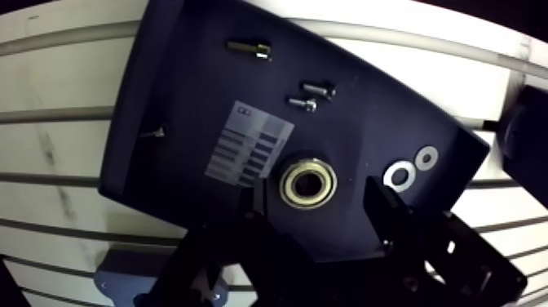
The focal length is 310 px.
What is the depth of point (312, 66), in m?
0.162
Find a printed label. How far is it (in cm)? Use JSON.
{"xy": [248, 147], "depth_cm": 18.1}
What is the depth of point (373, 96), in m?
0.170
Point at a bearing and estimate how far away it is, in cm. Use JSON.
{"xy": [308, 185], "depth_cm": 18.5}
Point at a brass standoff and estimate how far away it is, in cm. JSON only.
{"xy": [248, 49], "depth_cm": 15.0}
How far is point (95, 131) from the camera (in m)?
0.180
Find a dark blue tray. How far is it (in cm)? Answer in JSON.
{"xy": [188, 99], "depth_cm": 16.7}
